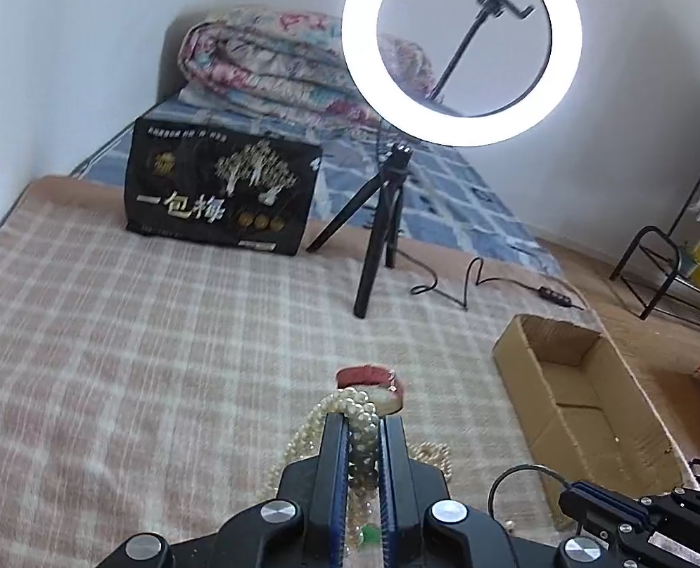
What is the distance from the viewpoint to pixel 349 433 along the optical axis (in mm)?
108

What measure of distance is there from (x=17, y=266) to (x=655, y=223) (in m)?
2.622

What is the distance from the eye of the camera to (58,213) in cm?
46.5

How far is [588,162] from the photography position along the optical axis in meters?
1.763

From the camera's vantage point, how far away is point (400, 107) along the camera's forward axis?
425 mm

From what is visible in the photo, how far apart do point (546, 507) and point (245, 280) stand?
39.7 cm

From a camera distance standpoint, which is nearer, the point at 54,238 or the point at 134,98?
the point at 54,238

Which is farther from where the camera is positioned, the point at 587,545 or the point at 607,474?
the point at 607,474

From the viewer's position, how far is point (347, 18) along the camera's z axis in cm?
35.6

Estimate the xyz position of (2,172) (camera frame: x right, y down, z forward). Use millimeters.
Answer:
(-430, -148, 396)

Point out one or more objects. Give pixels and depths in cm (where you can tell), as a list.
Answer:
- white pearl necklace (358, 436)
- rolled quilt (274, 71): 103.0 cm

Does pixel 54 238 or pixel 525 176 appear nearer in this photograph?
pixel 54 238

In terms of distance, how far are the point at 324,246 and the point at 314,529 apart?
20.98 inches

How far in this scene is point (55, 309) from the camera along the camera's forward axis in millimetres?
348

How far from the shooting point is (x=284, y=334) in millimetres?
429

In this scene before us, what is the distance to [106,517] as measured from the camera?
22.4 centimetres

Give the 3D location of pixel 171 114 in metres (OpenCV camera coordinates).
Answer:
(-0.443, -0.429, 0.957)

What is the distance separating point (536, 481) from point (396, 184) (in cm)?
35.2
